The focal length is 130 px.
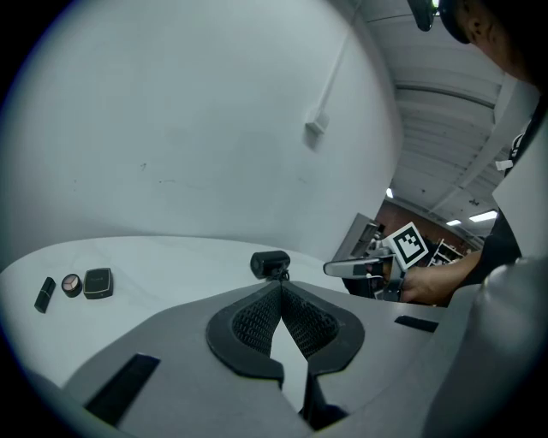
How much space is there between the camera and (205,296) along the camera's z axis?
251mm

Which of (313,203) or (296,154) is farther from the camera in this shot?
(313,203)

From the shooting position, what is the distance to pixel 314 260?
601mm

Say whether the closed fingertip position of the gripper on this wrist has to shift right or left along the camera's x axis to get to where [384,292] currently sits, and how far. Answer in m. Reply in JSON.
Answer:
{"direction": "right", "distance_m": 0.185}

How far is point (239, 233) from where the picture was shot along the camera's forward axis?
0.534 metres

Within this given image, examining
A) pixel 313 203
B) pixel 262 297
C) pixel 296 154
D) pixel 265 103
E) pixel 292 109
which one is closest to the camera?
pixel 262 297

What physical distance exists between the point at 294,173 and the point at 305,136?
169 mm

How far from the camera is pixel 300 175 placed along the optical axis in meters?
0.578

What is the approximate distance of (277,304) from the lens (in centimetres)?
9.4

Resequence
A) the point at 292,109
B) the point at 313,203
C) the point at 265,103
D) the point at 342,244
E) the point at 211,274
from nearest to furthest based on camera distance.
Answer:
1. the point at 211,274
2. the point at 265,103
3. the point at 292,109
4. the point at 313,203
5. the point at 342,244

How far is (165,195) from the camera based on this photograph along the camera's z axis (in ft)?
1.057

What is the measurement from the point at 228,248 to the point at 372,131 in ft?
4.226

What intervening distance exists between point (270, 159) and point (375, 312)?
50.1 cm

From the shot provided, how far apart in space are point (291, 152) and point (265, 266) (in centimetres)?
44.4

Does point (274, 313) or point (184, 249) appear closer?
point (274, 313)

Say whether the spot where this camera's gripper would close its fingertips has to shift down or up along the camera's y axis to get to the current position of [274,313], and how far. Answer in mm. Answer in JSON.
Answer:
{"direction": "down", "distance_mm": 22}

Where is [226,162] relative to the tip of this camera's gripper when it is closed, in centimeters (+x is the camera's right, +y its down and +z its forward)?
(-16.8, -23.7, 27.4)

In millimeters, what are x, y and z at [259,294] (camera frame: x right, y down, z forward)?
(-11, 53, 82)

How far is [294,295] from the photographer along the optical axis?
8.3cm

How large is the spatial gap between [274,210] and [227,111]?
0.421 meters

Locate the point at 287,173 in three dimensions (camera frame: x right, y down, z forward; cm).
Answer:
(4.7, -19.4, 53.2)

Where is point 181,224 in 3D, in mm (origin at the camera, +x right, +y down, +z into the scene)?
(-322, 21, 386)

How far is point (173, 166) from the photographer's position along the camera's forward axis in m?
0.303

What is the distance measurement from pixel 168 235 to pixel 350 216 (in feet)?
4.389

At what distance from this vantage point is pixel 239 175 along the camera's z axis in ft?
1.407

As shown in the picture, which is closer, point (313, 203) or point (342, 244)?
point (313, 203)

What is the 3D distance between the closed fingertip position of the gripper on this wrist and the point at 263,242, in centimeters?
53.4
